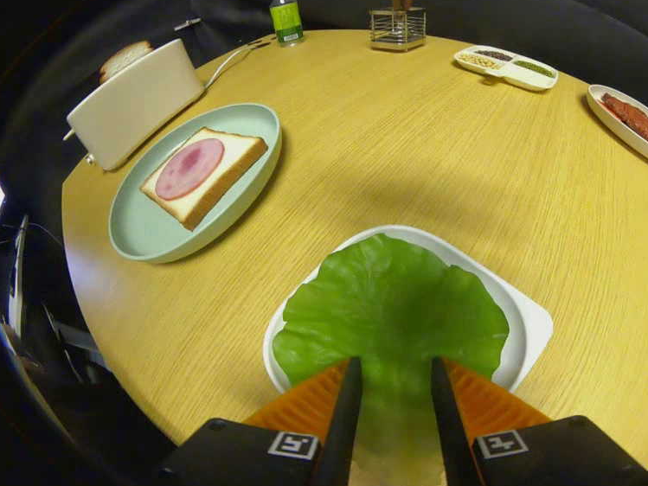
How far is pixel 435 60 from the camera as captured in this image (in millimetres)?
347

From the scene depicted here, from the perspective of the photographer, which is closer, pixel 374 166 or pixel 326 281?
pixel 326 281

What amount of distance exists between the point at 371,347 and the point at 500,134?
264 millimetres

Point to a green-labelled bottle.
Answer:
[287,17]

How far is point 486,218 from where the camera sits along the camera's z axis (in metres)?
0.190

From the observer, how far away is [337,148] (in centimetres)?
27.1

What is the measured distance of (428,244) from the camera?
0.174m

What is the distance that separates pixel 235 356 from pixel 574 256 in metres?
0.270

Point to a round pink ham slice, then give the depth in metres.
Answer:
(203, 175), 0.241 metres

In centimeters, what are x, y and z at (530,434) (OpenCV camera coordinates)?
(5.6, 6.8, 4.8)

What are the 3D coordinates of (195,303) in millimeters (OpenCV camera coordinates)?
(-111, 54, 217)

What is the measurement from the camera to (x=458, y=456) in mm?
57

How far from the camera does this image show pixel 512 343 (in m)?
0.131

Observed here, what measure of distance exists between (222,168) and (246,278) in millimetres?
115

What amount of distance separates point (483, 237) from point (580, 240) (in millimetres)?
89

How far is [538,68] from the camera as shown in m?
0.272

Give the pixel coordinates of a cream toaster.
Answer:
(134, 105)

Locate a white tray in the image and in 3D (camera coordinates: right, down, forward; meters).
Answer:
[528, 321], at (0.120, 0.055, 0.132)

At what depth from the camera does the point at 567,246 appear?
158 millimetres

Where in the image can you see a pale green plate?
(138, 234)

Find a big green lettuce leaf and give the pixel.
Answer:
(394,303)

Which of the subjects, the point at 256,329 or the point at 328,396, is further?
the point at 256,329

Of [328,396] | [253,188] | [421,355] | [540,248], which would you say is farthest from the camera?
[253,188]
